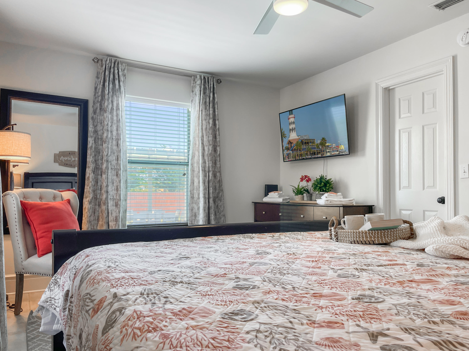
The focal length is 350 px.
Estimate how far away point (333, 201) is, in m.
3.670
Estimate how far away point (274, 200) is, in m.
4.530
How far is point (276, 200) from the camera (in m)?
4.530
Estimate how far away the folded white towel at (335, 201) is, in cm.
370.1
